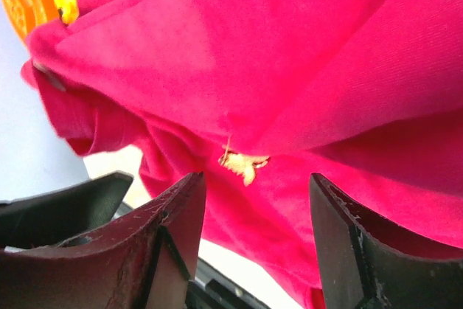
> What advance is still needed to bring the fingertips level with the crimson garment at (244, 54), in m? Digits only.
0.056
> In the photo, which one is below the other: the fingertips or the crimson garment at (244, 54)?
the fingertips
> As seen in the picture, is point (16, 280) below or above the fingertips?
below
